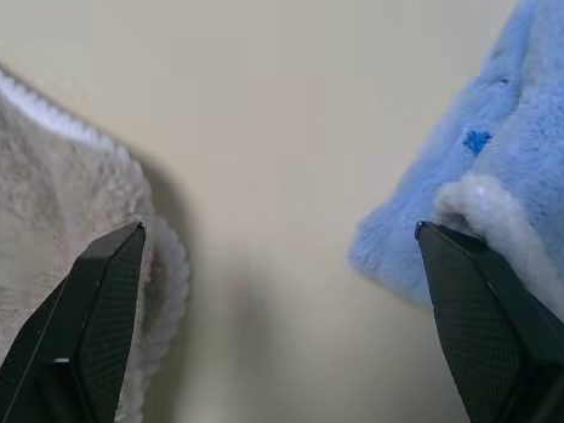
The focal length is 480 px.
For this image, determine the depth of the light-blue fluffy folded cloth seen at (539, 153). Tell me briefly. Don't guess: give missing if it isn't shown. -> Approximately 4.8 in.
